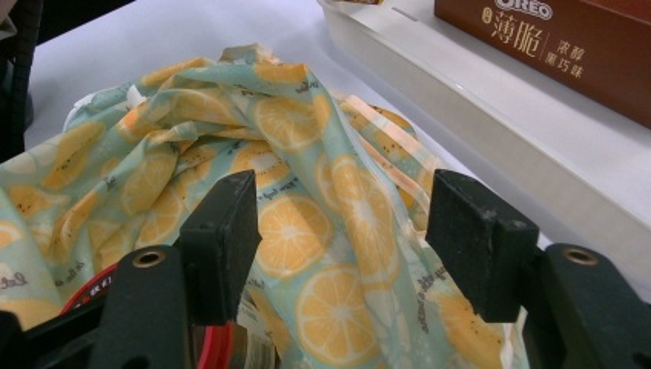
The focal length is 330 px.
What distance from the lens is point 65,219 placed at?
0.589ft

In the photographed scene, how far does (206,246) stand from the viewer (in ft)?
0.228

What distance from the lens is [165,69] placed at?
0.735ft

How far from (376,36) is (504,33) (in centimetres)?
9.2

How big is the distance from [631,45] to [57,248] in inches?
12.64

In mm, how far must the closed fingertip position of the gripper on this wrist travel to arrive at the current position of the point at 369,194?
19

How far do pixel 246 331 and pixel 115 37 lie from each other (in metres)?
0.407

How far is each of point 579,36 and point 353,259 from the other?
18.5cm

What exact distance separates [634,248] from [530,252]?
0.117m

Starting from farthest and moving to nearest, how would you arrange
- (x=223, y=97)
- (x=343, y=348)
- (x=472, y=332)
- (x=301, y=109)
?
(x=223, y=97) > (x=301, y=109) > (x=343, y=348) > (x=472, y=332)

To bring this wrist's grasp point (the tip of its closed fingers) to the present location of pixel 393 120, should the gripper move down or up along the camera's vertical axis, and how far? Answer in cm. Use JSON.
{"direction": "up", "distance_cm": 4.7}

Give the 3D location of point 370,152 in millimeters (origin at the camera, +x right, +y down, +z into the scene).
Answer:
(25, -18, 181)

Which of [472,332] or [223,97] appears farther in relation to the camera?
[223,97]

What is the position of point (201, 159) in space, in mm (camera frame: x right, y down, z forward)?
(-90, -19, 246)

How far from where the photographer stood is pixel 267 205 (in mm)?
215

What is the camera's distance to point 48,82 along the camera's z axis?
36.4 cm

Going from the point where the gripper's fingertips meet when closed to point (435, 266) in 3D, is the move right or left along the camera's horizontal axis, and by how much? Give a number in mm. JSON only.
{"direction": "right", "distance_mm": 39}

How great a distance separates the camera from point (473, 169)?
20.3 centimetres

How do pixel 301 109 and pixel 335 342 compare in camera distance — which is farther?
pixel 301 109

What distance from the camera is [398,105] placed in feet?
0.800

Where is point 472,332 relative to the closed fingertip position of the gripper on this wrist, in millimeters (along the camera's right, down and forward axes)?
(46, 47, 12)

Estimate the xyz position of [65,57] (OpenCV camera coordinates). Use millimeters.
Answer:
(-302, -149, 386)

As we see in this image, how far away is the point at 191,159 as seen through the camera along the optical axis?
0.243m

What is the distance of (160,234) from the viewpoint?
0.223 metres

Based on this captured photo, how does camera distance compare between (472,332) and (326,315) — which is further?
(326,315)

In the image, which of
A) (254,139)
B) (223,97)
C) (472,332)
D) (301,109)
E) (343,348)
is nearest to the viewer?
(472,332)

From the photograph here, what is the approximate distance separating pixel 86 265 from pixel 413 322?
0.180 metres
